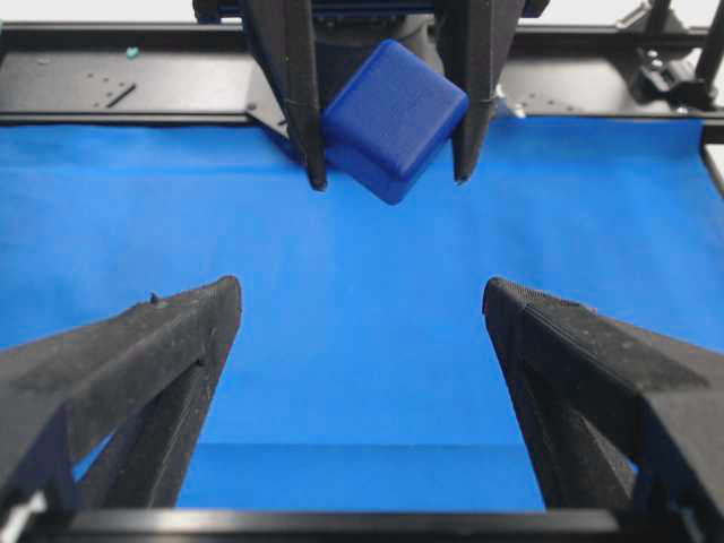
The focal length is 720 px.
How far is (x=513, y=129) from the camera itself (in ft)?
2.087

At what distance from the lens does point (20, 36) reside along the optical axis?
774mm

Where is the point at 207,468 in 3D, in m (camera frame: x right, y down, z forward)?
(-0.084, 0.120, 0.425)

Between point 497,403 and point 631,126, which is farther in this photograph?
point 631,126

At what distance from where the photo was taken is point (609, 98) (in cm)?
70.8

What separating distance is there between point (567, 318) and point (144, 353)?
7.2cm

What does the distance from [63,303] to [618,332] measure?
1.544 ft

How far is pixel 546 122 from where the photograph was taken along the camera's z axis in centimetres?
63.5

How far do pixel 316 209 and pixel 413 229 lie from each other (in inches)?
3.19

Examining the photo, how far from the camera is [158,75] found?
2.404 ft

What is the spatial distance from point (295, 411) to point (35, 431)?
1.223ft

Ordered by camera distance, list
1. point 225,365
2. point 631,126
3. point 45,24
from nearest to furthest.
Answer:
point 225,365, point 631,126, point 45,24

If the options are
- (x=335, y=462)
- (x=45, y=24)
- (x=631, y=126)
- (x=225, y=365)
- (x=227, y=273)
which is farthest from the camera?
(x=45, y=24)

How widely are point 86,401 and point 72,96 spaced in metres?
0.682

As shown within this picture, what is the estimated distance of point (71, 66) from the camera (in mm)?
745

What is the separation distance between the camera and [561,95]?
27.93 inches

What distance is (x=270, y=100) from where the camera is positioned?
651mm

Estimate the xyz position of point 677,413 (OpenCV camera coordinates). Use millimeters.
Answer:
(41, 18, 89)

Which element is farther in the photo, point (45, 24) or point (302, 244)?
point (45, 24)

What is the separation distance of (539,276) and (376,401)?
0.545 ft

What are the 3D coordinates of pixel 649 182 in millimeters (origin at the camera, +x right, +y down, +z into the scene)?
(257, -72, 614)

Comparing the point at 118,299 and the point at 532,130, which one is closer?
the point at 118,299

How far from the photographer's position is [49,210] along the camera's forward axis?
585 mm
